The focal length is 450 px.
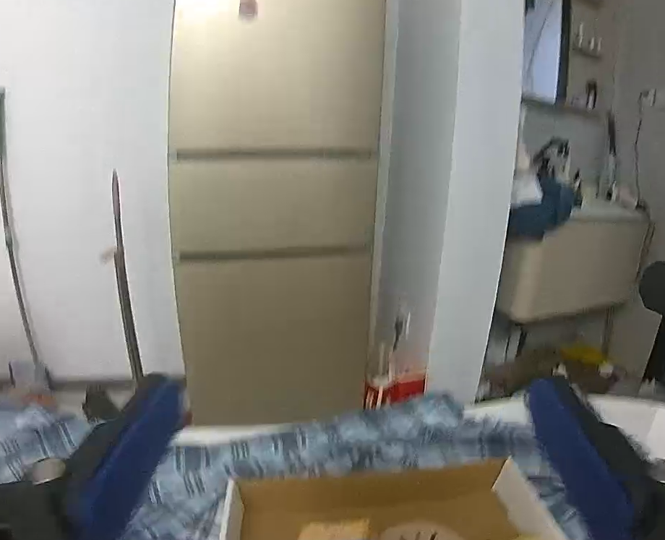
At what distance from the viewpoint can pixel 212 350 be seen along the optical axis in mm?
1150

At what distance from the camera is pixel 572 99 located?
176.4 cm

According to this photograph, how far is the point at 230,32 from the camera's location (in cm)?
90.3

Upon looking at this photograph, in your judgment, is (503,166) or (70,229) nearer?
(503,166)

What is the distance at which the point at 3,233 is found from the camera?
1.32 m

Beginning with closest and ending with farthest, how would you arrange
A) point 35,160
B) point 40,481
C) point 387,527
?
point 40,481, point 387,527, point 35,160

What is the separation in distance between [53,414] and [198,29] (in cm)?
86.7

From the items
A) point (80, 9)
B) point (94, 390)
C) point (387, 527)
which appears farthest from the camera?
point (94, 390)

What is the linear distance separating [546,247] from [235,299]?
1.03 m

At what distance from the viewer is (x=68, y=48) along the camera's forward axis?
1.19 meters

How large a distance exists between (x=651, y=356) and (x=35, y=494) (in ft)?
7.74

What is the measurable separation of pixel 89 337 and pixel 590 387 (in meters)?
2.18

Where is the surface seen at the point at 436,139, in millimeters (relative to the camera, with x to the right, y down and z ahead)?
(323, -409, 1321)

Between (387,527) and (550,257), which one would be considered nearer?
(387,527)

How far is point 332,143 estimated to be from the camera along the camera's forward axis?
3.459ft

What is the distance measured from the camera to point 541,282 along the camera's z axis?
1.46 m

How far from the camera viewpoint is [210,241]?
3.474ft

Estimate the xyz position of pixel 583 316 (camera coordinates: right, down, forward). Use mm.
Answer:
(1368, 271, 2146)

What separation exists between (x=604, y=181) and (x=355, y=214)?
1429 mm

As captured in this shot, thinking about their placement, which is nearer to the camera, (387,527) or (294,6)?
(387,527)

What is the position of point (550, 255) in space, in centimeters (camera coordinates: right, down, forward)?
(75.6, -4.5, 141.4)

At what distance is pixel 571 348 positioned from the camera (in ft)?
7.02

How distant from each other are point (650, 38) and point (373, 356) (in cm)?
200.3
